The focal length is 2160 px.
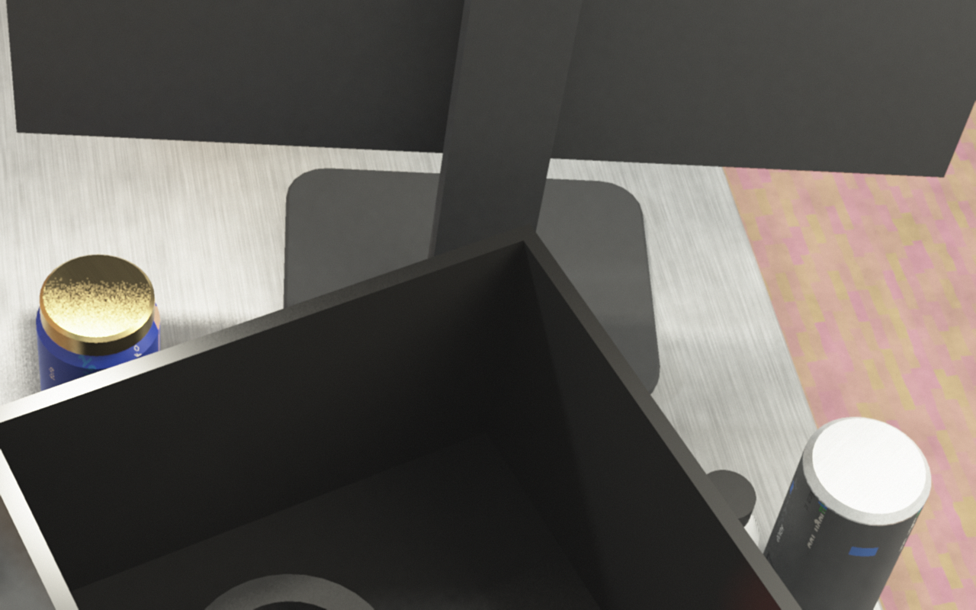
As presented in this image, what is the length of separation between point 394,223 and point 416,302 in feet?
0.731

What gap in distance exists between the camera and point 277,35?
1.118 metres

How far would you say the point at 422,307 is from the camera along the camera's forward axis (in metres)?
1.094

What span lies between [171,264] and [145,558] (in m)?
0.209

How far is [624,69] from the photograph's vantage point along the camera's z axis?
1148 millimetres

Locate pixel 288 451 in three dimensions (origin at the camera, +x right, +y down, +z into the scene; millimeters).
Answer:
(-105, 77, 1133)

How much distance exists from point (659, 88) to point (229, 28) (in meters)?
0.232

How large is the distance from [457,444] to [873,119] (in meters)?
0.293

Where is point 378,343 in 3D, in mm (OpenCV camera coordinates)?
(-56, 20, 1098)

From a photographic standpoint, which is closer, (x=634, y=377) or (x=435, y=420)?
(x=634, y=377)

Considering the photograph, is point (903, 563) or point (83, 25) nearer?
point (83, 25)

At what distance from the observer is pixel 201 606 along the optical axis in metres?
1.131

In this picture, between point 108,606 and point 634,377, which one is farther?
point 108,606

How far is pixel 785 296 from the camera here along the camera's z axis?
246.2cm

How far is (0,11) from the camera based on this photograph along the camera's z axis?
1.394m

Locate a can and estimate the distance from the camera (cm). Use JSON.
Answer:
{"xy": [848, 514], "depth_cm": 107.3}

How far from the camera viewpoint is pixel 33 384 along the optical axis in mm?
1211

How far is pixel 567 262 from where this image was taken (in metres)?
1.300
